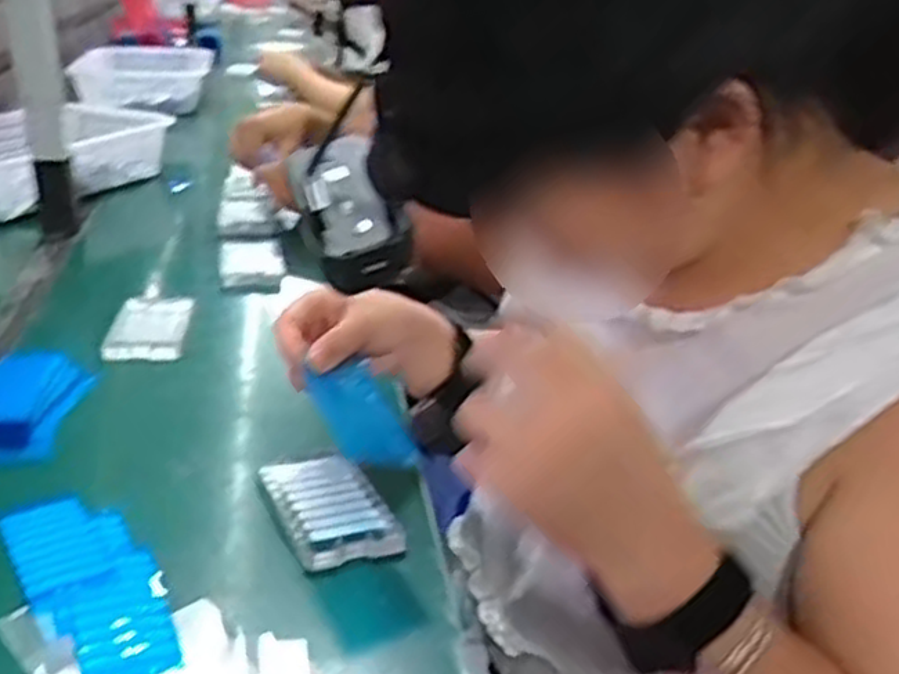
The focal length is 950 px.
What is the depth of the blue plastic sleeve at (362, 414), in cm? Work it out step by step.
Opposite edges: (343, 364), (399, 468)
Actual span ≈ 7.9 cm
Span in pixels = √((399 − 343)² + (468 − 364)²) = 118 px
Distance = focal length × actual span ÷ span in pixels = 950 × 7.9 ÷ 118 = 63.6 cm
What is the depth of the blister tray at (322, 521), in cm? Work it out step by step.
Opposite edges: (259, 470), (405, 552)
Actual span ≈ 11.4 cm
Span in pixels = √((405 − 259)² + (552 − 470)²) = 167 px
Distance = focal length × actual span ÷ span in pixels = 950 × 11.4 ÷ 167 = 64.9 cm
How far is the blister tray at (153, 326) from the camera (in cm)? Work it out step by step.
Opposite edges: (108, 330), (188, 330)
Actual span ≈ 7.5 cm
Span in pixels = 188 − 108 = 80 px
Distance = focal length × actual span ÷ span in pixels = 950 × 7.5 ÷ 80 = 89.1 cm
